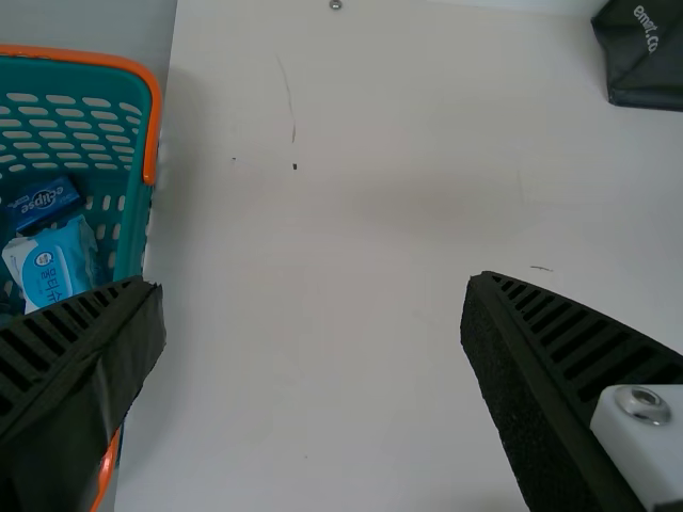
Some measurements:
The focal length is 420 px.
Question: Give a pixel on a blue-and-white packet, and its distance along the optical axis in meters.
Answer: (60, 268), 0.426 metres

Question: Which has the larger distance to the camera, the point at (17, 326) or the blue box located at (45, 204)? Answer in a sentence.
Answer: That would be the blue box located at (45, 204).

